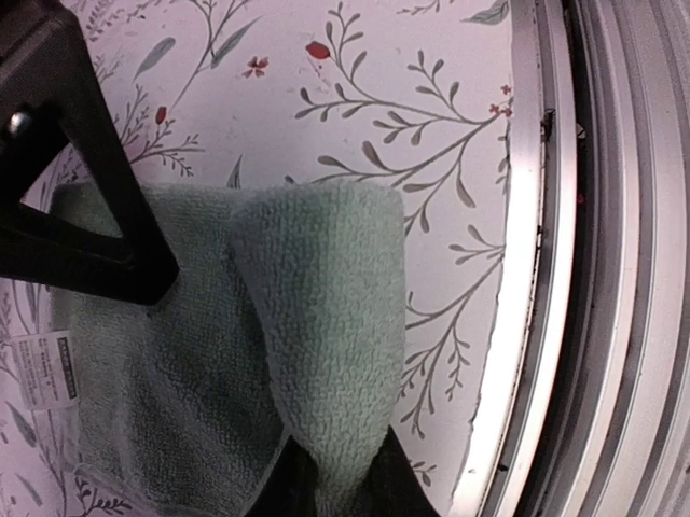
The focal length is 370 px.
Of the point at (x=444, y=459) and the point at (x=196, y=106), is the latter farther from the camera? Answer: yes
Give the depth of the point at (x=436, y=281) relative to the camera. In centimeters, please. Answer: about 11.7 centimeters
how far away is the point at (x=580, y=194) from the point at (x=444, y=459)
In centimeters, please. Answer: about 11.7 centimeters
